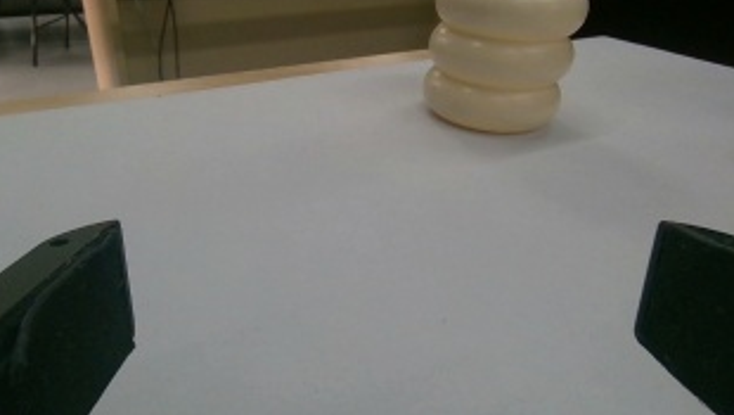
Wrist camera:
the spot at x=209, y=394 or the cup at x=505, y=53 nearer to camera
spot at x=209, y=394

Quick one: how much further out is the spot at x=204, y=20 than the spot at x=29, y=413? Answer in centimetres. Digits only.
146.9

How far is the spot at x=671, y=186 from me, looking through this camera? Answer in centimetres. Digits only.
33.7

please estimate depth for the spot at x=394, y=164
Answer in centimetres. Digits only.
33.6

Compute the depth of the spot at x=567, y=24 in camera coordinates. Answer in centimetres. Digits only.
35.7

Does the spot at x=702, y=148 lie beyond 30 centimeters of the camera? True or false?
true

how far is the spot at x=702, y=148 from the cup at x=505, y=53 in real life
Answer in centimetres. Digits only.
16.8

